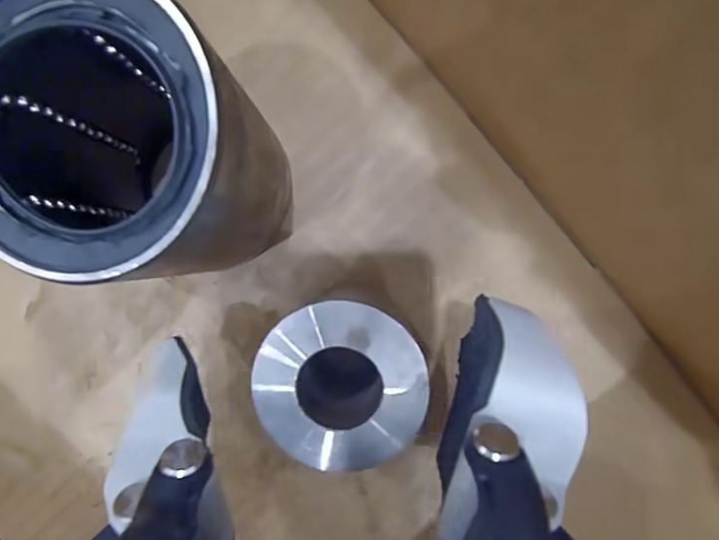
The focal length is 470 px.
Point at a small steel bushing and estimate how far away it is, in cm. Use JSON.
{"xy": [339, 400], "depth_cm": 10.6}
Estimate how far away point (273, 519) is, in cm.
15.8
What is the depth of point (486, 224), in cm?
13.7
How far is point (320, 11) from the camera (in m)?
0.131
